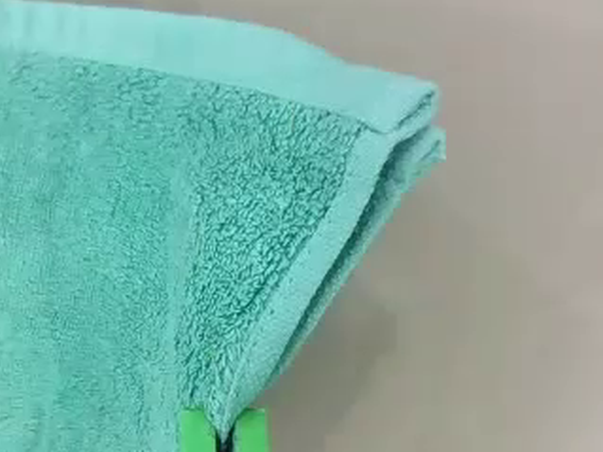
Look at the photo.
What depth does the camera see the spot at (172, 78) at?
Approx. 207 mm

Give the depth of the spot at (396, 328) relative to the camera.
Approx. 252 mm

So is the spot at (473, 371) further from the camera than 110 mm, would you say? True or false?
True

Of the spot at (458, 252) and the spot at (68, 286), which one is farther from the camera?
The spot at (458, 252)

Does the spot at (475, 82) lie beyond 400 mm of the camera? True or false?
False

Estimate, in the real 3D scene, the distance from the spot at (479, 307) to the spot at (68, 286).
Approx. 149 mm

